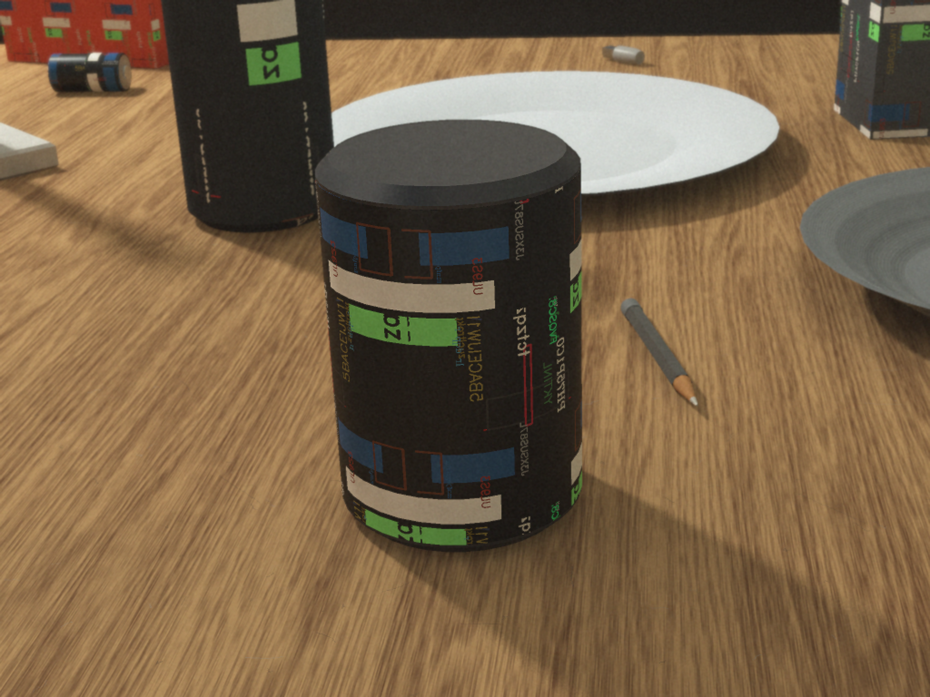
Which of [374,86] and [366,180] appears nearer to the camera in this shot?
[366,180]

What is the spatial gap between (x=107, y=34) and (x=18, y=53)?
8.5cm

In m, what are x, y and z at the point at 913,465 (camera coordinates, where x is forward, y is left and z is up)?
(0.427, -0.141, -0.037)

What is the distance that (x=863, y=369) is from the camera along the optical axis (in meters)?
0.491

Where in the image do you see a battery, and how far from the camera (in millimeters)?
(89, 72), 922 millimeters

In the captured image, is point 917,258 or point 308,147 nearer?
point 917,258

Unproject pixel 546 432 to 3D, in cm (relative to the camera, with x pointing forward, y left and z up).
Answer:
(38.2, -2.3, -2.4)

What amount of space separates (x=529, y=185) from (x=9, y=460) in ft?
0.696

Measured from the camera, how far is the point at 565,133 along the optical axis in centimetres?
78.0

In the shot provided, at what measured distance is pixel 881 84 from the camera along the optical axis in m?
0.746

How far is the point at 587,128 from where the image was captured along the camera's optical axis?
0.789 meters

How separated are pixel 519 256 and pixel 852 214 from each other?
286mm

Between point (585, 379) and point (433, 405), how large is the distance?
0.443ft

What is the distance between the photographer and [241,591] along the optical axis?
37.8cm

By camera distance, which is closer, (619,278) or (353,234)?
(353,234)

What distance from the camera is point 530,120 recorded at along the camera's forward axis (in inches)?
31.90

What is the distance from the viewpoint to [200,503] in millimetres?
422

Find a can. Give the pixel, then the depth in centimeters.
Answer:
(455, 328), 35.8 centimeters

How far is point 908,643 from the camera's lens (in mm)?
345
